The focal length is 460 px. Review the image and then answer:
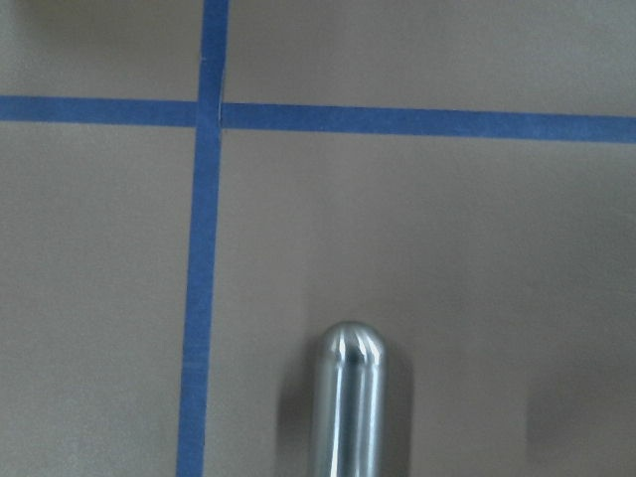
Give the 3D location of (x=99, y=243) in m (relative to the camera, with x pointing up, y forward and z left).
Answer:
(-0.001, 0.171, 0.081)

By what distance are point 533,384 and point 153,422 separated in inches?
5.36

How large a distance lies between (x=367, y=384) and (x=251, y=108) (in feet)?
0.346

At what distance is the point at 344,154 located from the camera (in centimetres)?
16.9

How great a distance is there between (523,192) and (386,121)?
0.055 m

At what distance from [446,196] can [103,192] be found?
126 mm

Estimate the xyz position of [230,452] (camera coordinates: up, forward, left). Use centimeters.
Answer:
(-7.6, 16.6, 3.2)

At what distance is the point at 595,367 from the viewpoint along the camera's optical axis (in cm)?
16.1

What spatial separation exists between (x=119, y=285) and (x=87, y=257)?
0.016 meters

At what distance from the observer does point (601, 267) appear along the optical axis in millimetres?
163

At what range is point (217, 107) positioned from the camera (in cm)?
17.1

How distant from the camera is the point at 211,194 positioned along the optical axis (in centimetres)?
17.0

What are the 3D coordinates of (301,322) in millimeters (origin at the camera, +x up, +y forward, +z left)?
(-29, 167, 6)

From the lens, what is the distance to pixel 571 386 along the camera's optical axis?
0.162 m

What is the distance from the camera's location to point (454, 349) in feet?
0.538

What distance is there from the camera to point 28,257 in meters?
0.172

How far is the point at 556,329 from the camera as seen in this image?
0.163 meters
